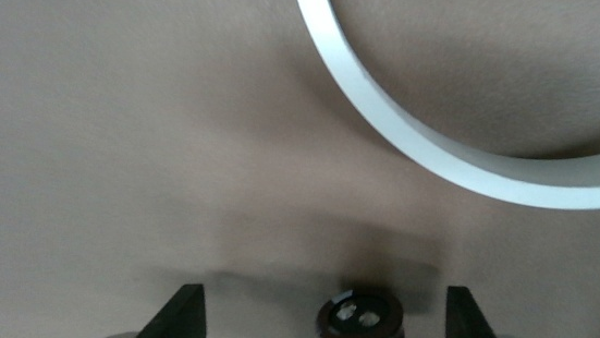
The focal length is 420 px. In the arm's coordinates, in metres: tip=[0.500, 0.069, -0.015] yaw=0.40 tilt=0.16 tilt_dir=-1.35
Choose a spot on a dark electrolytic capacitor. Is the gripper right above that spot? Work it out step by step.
Dark electrolytic capacitor: pixel (359, 323)
Spot straight below the gripper: (325, 310)
Offset right in the image ~ 0.014 m
Offset up in the image ~ 0.010 m, after correcting for the viewing angle (in raw pixels, the point is below the landing spot)
Image right, in the arm's axes = (cos(yaw), sin(yaw)) = (cos(0.40), sin(0.40)) = (0.921, 0.389)
Image up, in the arm's axes = (-sin(yaw), cos(yaw)) = (-0.389, 0.921)
Move = offset right * image right + offset up * image up = 0.014 * (0.921, 0.389) + 0.010 * (-0.389, 0.921) = (0.009, 0.015) m
Goal = tip + move = (0.500, 0.069) + (0.009, 0.015) = (0.509, 0.084) m
Length of the move = sqrt(0.009**2 + 0.015**2) = 0.017 m
Lined up (within 0.02 m)? 0.017 < 0.02, so yes
